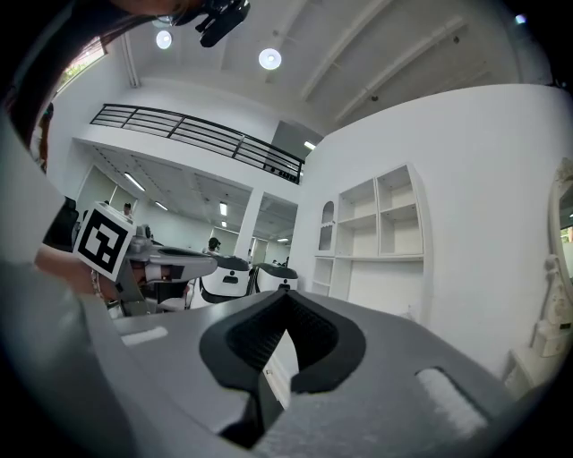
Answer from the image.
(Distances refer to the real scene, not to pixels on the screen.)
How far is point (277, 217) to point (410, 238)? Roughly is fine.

That's roughly 3.7 m.

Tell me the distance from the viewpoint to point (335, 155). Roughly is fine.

About 2.0 m from the camera.

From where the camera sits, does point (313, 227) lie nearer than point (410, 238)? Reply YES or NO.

NO

